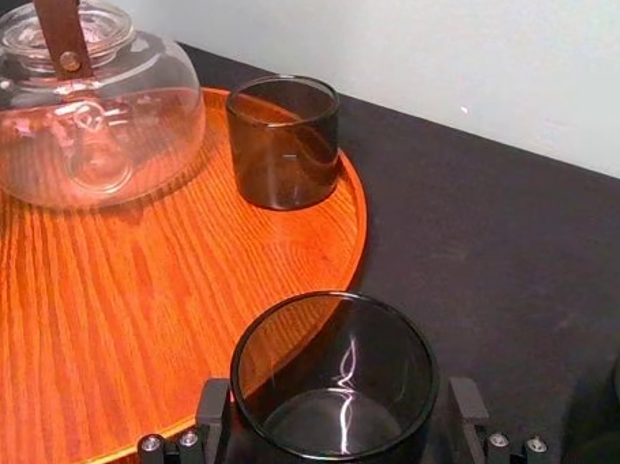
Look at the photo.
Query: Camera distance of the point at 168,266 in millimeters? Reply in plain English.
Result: It's roughly 289 millimetres from the lens.
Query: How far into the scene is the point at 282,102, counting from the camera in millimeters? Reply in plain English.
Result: About 336 millimetres.
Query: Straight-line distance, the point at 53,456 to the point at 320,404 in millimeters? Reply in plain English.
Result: 105 millimetres or so.
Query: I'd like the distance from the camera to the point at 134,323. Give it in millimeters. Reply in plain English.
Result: Roughly 257 millimetres.
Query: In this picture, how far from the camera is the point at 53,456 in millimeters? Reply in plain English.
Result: I'd say 205 millimetres.
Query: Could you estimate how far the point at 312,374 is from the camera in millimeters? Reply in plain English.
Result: Roughly 222 millimetres from the viewpoint.
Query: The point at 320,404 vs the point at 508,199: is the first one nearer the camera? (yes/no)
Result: yes
